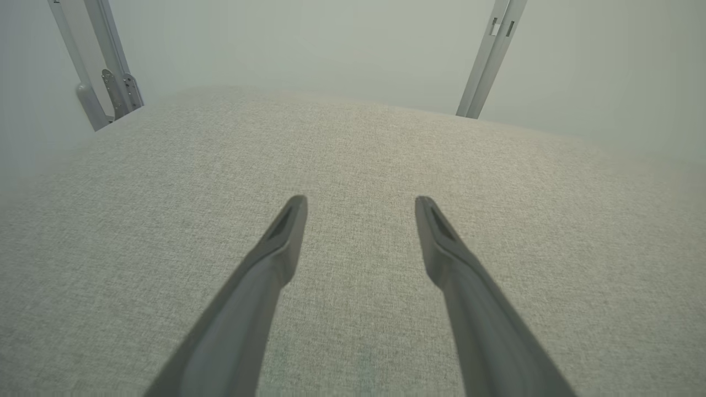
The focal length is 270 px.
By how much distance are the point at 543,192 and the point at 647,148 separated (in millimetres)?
863

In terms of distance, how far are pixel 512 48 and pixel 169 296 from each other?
33.21 inches

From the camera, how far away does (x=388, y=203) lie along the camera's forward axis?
0.244 m

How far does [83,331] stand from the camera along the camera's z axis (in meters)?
0.145

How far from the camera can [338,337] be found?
16.0cm

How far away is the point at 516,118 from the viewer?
2.561 ft

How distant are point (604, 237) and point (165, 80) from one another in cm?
104.4

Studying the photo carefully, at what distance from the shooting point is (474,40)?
0.665 m

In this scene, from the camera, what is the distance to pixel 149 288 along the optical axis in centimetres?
16.6

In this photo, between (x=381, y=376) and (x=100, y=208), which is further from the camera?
(x=100, y=208)

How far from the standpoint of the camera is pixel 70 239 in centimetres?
18.6

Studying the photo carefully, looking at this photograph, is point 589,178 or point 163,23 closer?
point 589,178

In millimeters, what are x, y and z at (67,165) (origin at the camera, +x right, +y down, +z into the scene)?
(-286, -21, 250)

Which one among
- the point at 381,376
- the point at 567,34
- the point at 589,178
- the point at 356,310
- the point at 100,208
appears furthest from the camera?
the point at 567,34

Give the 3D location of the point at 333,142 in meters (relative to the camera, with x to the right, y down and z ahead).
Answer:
(-0.024, -0.053, 0.316)

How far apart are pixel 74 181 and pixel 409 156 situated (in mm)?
330

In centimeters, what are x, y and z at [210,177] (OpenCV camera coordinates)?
(-13.5, -0.9, 24.8)

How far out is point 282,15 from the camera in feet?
2.189

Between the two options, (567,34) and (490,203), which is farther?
(567,34)

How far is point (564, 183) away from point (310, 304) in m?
0.311

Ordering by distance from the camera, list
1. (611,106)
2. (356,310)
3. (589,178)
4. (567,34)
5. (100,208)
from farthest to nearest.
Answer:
(611,106) → (567,34) → (589,178) → (100,208) → (356,310)

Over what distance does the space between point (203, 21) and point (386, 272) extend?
819 millimetres

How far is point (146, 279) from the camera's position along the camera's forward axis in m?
0.170
